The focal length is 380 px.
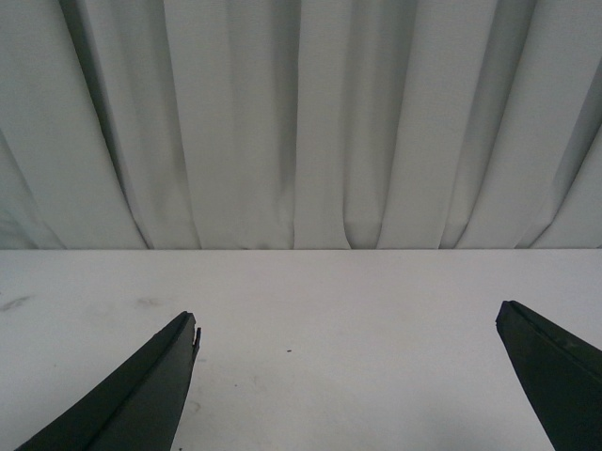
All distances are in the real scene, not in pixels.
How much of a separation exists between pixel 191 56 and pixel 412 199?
0.33 m

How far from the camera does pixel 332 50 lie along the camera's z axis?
0.39 metres

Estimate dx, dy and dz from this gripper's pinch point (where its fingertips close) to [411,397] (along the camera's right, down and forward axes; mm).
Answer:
(101, 144, 268)

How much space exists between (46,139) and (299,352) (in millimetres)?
404

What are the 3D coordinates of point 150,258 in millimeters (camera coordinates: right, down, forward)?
(-232, 44, 576)

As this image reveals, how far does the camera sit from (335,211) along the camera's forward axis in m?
0.53

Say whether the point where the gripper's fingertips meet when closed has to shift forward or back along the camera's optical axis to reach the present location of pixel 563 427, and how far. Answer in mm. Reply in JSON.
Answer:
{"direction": "back", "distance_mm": 24}

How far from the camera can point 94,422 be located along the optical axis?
2.60 inches

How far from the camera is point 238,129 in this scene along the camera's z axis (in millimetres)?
448

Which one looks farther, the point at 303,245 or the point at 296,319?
the point at 303,245

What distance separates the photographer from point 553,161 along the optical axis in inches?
18.60

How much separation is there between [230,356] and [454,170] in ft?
1.17

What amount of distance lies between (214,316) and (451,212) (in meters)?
0.36

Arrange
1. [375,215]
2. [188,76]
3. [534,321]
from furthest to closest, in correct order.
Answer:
[375,215] > [188,76] > [534,321]

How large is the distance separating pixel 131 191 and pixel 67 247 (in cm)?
17.0

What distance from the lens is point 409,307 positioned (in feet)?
1.58

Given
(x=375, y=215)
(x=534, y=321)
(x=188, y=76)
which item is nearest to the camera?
(x=534, y=321)

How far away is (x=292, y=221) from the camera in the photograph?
54.6 cm

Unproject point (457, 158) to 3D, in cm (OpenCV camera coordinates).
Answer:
(19.6, -9.0, 46.9)

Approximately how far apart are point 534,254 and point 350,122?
37.6 centimetres

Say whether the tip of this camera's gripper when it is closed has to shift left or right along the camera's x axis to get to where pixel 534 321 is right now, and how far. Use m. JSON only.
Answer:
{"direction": "right", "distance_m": 0.045}

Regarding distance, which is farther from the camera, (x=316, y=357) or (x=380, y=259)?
(x=380, y=259)

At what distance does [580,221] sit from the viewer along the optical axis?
0.55 meters

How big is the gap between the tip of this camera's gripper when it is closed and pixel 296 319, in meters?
0.37

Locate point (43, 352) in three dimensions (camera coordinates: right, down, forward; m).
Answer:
(-0.292, 0.139, 0.420)

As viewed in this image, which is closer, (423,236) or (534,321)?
(534,321)

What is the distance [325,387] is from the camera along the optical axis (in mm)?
379
